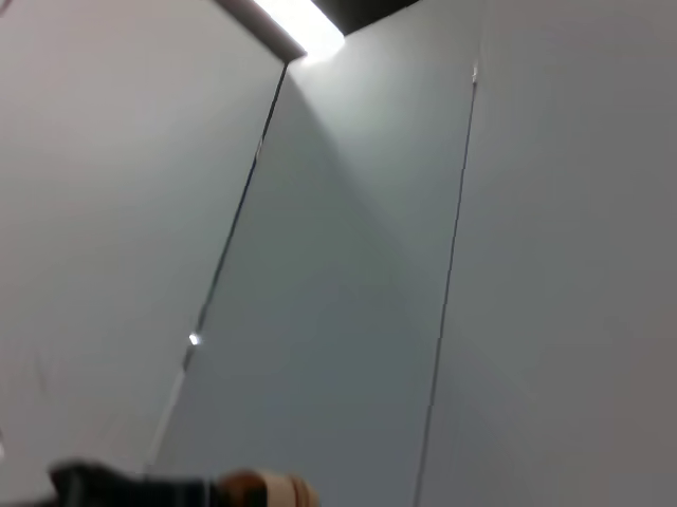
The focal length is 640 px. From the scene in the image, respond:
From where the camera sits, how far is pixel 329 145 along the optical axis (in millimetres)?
967

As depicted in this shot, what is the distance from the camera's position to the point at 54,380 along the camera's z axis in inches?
30.24

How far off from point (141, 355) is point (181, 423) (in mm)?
104

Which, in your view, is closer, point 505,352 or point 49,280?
point 505,352

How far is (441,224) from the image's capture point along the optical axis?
28.86 inches

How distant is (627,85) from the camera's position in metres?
0.666

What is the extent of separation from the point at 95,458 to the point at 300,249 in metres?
0.364

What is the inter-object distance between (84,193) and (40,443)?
0.314 metres

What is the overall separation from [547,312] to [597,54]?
31.5cm

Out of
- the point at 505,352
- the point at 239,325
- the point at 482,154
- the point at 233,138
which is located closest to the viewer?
the point at 505,352

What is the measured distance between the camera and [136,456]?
2.711 feet

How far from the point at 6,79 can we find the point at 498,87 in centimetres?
61.0

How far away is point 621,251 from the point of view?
574 millimetres

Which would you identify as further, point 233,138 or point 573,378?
point 233,138

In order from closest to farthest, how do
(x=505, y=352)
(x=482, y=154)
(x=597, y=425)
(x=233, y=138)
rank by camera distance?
(x=597, y=425) < (x=505, y=352) < (x=482, y=154) < (x=233, y=138)

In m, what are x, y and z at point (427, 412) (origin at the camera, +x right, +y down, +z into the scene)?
(0.079, 0.151, 0.614)

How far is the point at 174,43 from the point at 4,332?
513 millimetres

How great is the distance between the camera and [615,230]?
58.9 cm

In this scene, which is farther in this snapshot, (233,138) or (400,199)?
(233,138)

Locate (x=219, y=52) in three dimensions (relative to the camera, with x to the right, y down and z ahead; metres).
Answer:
(-0.210, -0.339, 1.075)

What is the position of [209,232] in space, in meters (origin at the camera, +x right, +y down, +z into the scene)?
(-0.208, -0.034, 0.981)

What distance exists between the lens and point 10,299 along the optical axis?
749 millimetres

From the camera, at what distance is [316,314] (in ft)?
2.585
